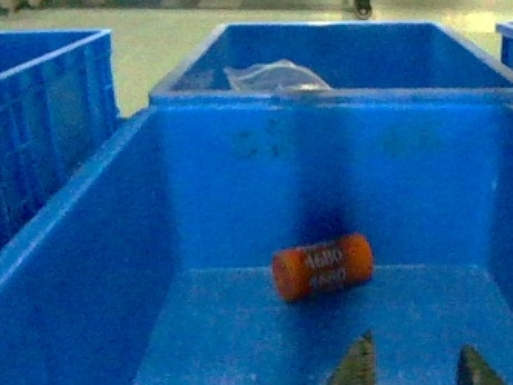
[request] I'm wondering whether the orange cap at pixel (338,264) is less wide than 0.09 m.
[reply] yes
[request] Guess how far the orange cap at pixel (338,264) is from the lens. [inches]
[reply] 20.6
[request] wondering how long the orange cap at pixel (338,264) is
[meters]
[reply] 0.086
